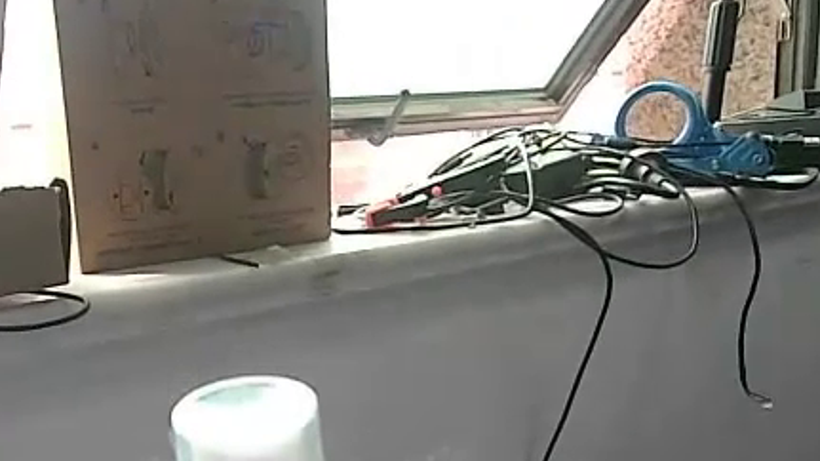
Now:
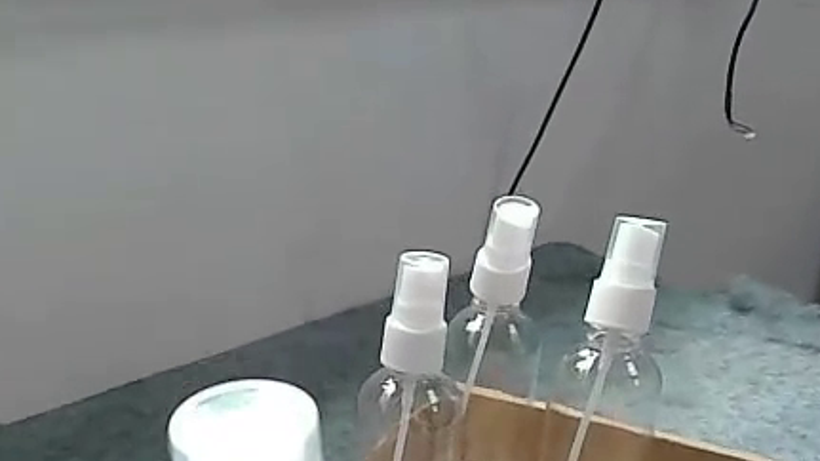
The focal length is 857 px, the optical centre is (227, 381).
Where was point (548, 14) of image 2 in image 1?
[560, 311]
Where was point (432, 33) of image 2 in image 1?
[455, 340]
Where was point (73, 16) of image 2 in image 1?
[142, 369]
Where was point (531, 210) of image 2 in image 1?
out of view
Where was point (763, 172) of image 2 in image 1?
[790, 418]
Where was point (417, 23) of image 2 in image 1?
[441, 334]
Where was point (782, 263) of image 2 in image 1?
out of view
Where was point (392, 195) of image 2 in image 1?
out of view
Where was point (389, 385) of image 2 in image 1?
out of view
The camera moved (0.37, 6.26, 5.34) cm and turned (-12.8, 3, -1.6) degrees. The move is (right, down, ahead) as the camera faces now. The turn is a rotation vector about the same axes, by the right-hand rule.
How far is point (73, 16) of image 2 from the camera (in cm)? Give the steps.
In image 1: (142, 369)
Lens distortion: small
Corrected for the turn = (142, 369) rotated by (12.8, -3, 1.6) degrees = (96, 170)
Disparity in y = 170 - 16 = 154 px
Pixels from centre = 170 - 381 = -211 px
Depth = (focal length * move down - pixels from centre * move ahead) / disparity = (857 * 6.26 - (-211) * 5.34) / 154 = (5364.82 - (-1126.74)) / 154 = 6491.56 / 154 = 42.2 cm
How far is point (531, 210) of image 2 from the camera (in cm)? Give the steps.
In image 1: out of view, so can't triangulate
Estimated depth: about 33.9 cm
